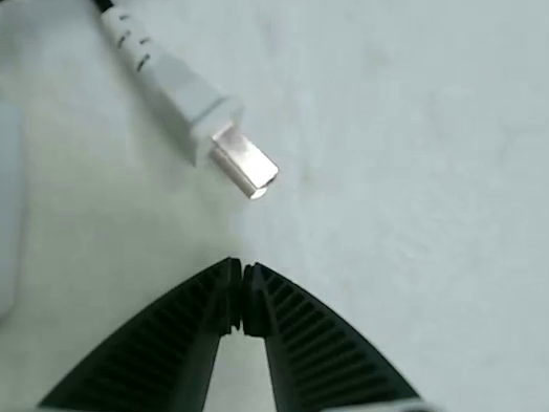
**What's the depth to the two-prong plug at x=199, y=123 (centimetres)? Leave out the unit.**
9.6

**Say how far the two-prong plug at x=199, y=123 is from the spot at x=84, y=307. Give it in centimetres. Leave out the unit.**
6.2

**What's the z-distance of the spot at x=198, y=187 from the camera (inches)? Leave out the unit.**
4.7

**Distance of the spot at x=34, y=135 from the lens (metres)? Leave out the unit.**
0.115

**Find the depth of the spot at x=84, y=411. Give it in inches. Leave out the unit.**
3.0

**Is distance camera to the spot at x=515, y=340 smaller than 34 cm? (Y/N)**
Y.

